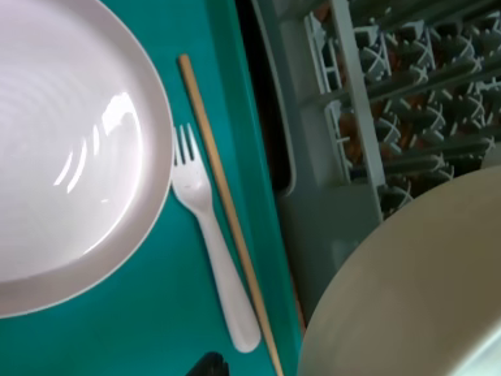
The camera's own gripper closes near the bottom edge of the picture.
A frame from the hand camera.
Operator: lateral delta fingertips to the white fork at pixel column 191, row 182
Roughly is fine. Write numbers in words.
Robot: Six centimetres to the left
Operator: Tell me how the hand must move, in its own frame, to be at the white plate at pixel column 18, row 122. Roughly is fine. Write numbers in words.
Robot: Fourteen centimetres to the left, two centimetres up, sixteen centimetres forward
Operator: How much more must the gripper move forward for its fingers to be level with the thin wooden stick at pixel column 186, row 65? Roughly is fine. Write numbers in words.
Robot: Twenty-two centimetres
